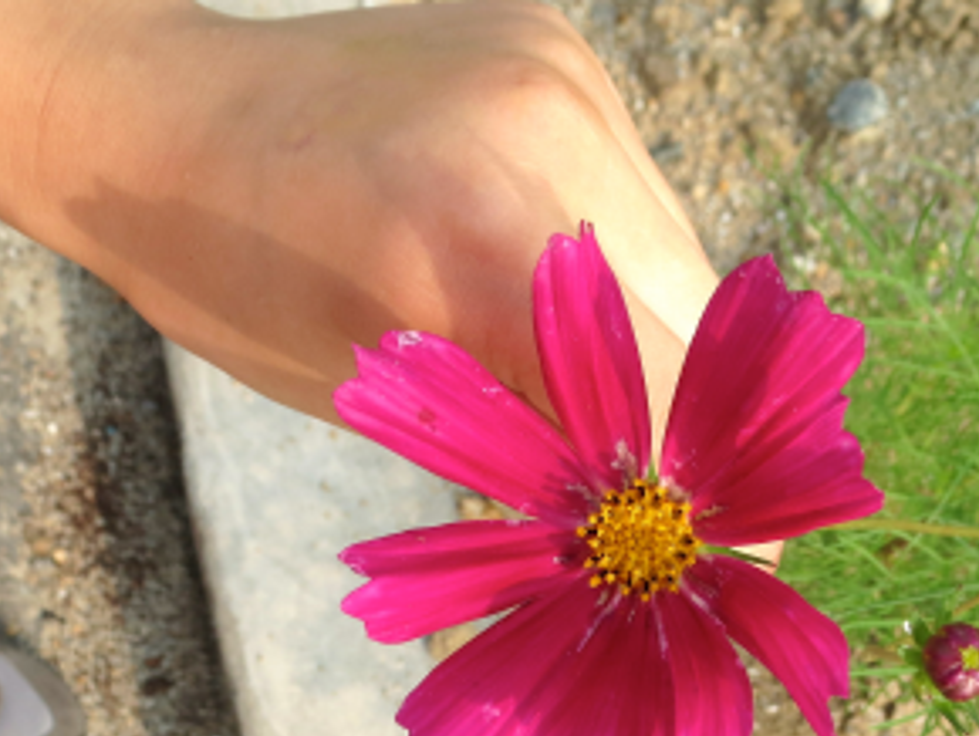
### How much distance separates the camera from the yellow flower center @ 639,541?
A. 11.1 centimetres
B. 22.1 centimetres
B.

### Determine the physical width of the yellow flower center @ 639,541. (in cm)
1.5 centimetres

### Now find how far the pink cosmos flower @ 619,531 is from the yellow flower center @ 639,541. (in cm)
0.3 centimetres

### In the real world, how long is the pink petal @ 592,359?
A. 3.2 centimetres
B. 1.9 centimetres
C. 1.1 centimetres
A.

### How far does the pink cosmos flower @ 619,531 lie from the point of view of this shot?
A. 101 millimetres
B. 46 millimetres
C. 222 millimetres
C.

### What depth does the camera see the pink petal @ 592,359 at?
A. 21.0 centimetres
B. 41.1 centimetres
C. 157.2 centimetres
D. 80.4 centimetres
A.

